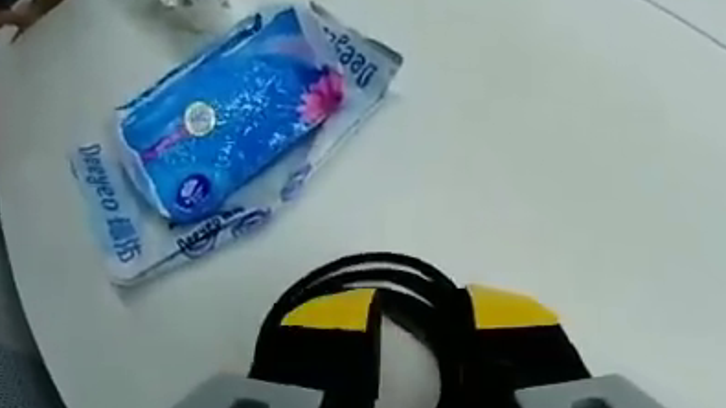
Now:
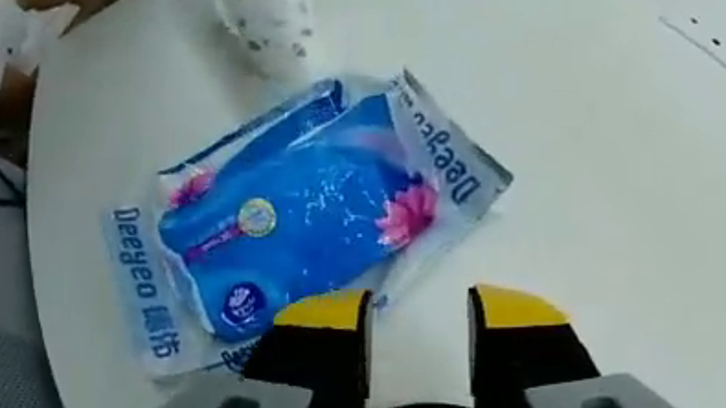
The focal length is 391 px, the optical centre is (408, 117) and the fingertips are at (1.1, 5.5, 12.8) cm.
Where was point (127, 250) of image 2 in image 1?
[92, 175]
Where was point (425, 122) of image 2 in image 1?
[329, 32]
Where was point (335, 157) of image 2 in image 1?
[258, 63]
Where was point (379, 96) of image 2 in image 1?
[289, 10]
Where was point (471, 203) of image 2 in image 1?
[372, 84]
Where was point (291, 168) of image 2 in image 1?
[224, 76]
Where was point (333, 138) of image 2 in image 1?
[256, 49]
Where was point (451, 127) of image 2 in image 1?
[350, 32]
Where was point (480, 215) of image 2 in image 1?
[381, 94]
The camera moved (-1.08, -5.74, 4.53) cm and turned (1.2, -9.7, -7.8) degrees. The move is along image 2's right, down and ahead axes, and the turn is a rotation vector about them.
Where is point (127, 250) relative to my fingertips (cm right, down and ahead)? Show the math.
Match in image 1: (92, 175)
Lens distortion: too large to triangulate
Estimated depth ≈ 16.2 cm
Right of the camera ≈ -15.2 cm
Down from the camera ≈ 7.3 cm
From the fingertips = (right, down, depth) − fingertips = (-15.2, 7.3, 16.2) − (1.1, 5.5, 12.8) = (-16.3, 1.8, 3.4) cm
Would closing now pinch that exact spot? no
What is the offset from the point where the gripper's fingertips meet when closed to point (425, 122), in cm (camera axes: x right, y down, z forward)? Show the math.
Match in image 1: (329, 32)
Lens distortion: small
Corrected for the turn = (329, 32) rotated by (-1.2, 9.7, 7.8) degrees = (408, 37)
Parallax in y = 37 − 122 = -85 px
Pixels from centre = 37 − 117 = -80 px
Depth = (focal length × move down − pixels from centre × move ahead) ÷ parallax = (391 × (-5.74) − (-80) × 4.53) ÷ (-85) = (-2244.34 − (-362.4)) ÷ (-85) = -1881.94 ÷ (-85) = 22.1 cm
Right of the camera = (x − centre x) × depth ÷ focal length = (425 − 408) × 22.1 ÷ 391 = 1.0 cm
Down from the camera = (y − centre y) × depth ÷ focal length = (122 − 117) × 22.1 ÷ 391 = 0.3 cm
From the fingertips = (right, down, depth) − fingertips = (1.0, 0.3, 22.1) − (1.1, 5.5, 12.8) = (-0.1, -5.2, 9.3) cm
Would closing now pinch that exact spot? no
